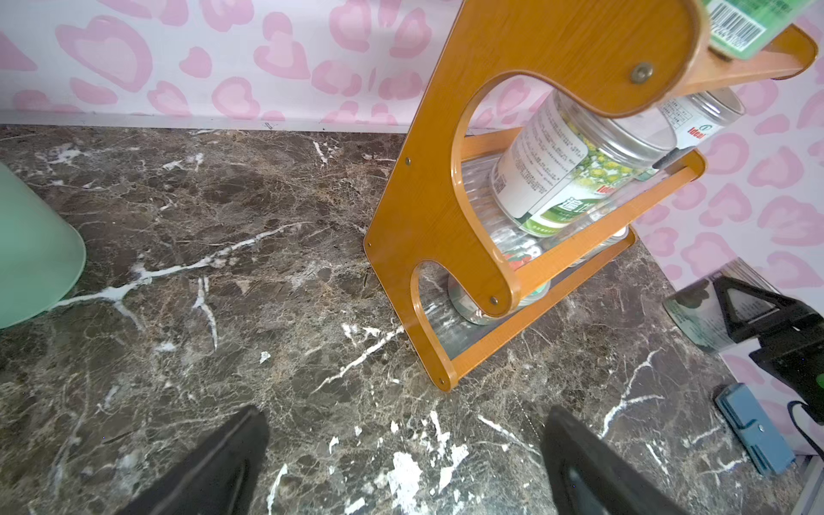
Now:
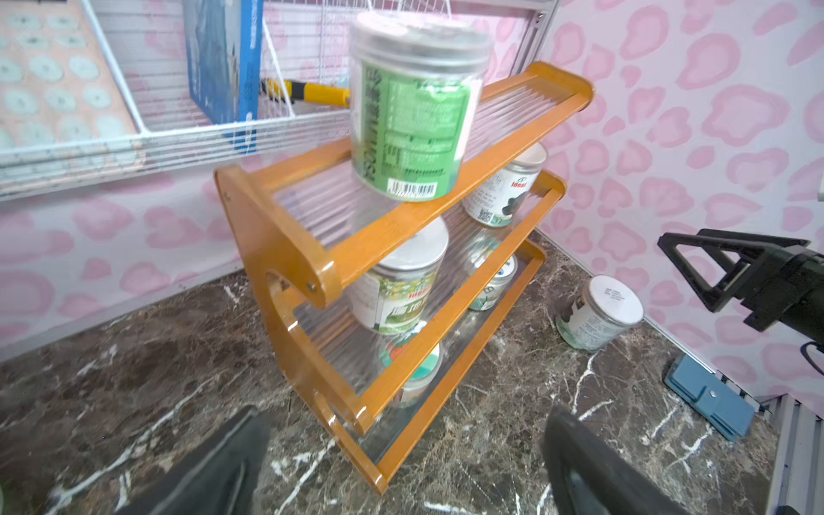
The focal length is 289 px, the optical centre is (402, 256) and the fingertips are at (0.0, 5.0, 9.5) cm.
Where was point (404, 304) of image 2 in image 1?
[584, 197]
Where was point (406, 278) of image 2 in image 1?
[625, 159]
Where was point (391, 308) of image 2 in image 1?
[567, 197]
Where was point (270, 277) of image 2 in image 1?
[480, 95]
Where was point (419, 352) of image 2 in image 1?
[554, 266]
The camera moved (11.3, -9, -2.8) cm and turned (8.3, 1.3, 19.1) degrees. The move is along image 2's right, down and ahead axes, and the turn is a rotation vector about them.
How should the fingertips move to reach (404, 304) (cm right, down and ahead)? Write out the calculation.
In image 1: (584, 197)
Lens distortion: small
Corrected for the turn = (584, 197) rotated by (-8.3, -1.3, -19.1) degrees = (548, 187)
Shift in x = 548 − 404 = 144 px
Pixels from centre = 548 − 402 = 146 px
Depth = (focal length × move right − pixels from centre × move ahead) / shift = (289 × 11.3 − 146 × (-2.8)) / 144 = (3265.7 − (-408.8)) / 144 = 3674.5 / 144 = 25.5 cm
Right of the camera ≈ 0.2 cm
Down from the camera ≈ 4.0 cm
Offset = (right, down, depth) − fingertips = (0.2, 4.0, 25.5) − (0.0, 5.0, 9.5) = (0.2, -1.0, 16.0) cm
Would closing now pinch that exact spot? no
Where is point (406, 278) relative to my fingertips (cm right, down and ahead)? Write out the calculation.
In image 1: (625, 159)
Lens distortion: small
Corrected for the turn = (625, 159) rotated by (-8.3, -1.3, -19.1) degrees = (569, 143)
Shift in x = 569 − 406 = 163 px
Pixels from centre = 569 − 402 = 167 px
Depth = (focal length × move right − pixels from centre × move ahead) / shift = (289 × 11.3 − 167 × (-2.8)) / 163 = (3265.7 − (-467.6)) / 163 = 3733.3 / 163 = 22.9 cm
Right of the camera = (x − centre x) × depth / focal length = (406 − 402) × 22.9 / 289 = 0.3 cm
Down from the camera = (y − centre y) × depth / focal length = (278 − 256) × 22.9 / 289 = 1.7 cm
Offset = (right, down, depth) − fingertips = (0.3, 1.7, 22.9) − (0.0, 5.0, 9.5) = (0.3, -3.3, 13.4) cm
Would closing now pinch that exact spot? no
